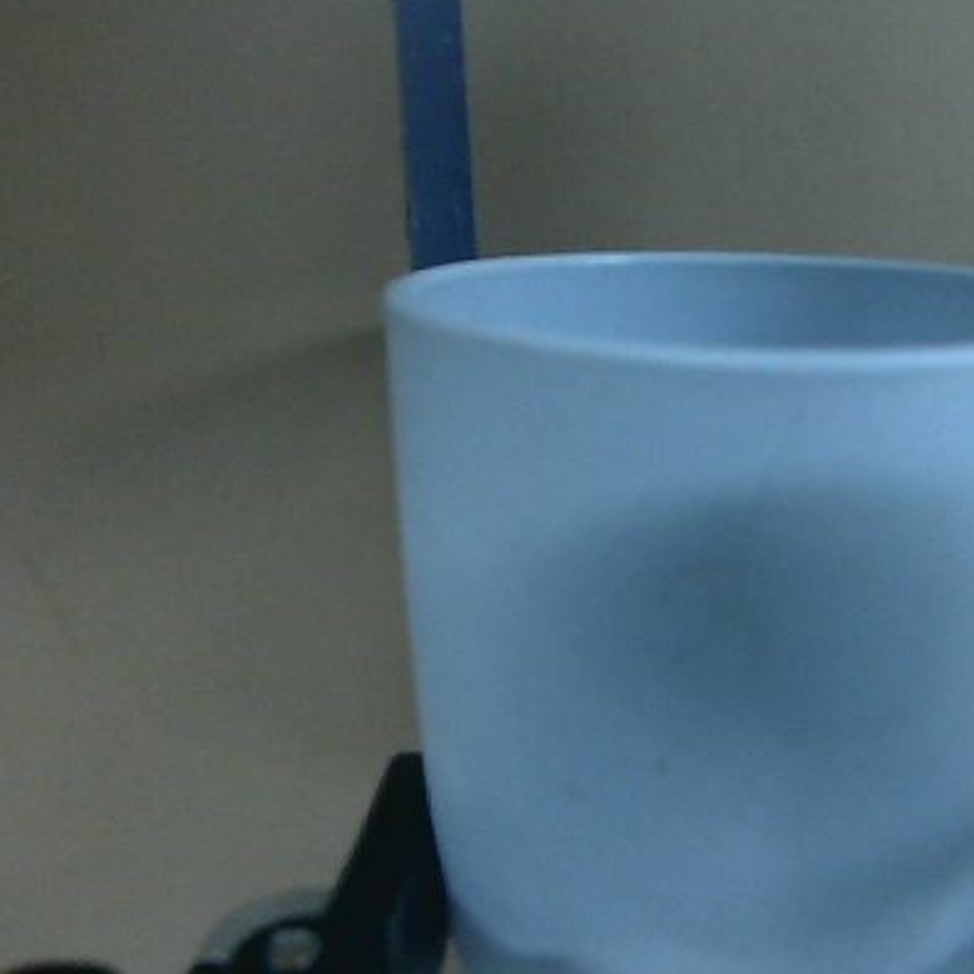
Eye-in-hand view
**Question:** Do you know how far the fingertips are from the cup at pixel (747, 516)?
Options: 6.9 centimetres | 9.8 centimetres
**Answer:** 6.9 centimetres

